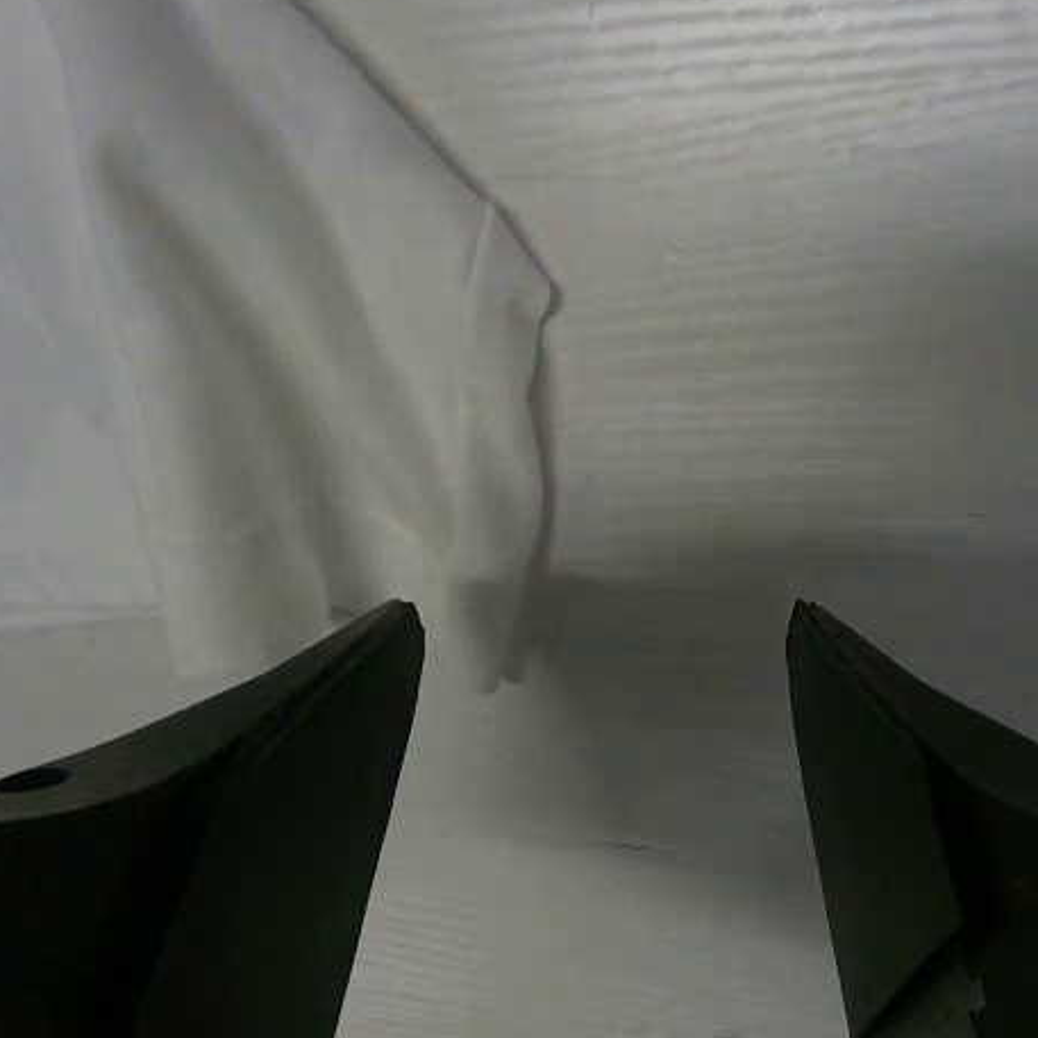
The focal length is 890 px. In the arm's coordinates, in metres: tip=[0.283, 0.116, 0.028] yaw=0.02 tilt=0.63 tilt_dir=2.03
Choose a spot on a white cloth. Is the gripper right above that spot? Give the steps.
White cloth: at (214, 294)
Where the gripper would land: (635, 586)
Offset right in the image ≈ -0.083 m
Offset up in the image ≈ 0.051 m
Image right, in the arm's axes = (cos(yaw), sin(yaw)) = (cos(0.02), sin(0.02)) = (1.000, 0.020)
Image up, in the arm's axes = (-sin(yaw), cos(yaw)) = (-0.020, 1.000)
Move = offset right × image right + offset up × image up = -0.083 × (1.000, 0.020) + 0.051 × (-0.020, 1.000) = (-0.084, 0.049) m
Target = tip + move = (0.283, 0.116) + (-0.084, 0.049) = (0.199, 0.165) m
Distance to move = √((-0.084)² + 0.049²) = 0.097 m
Lined up (within 0.02 m)? 0.097 ≥ 0.02, so no
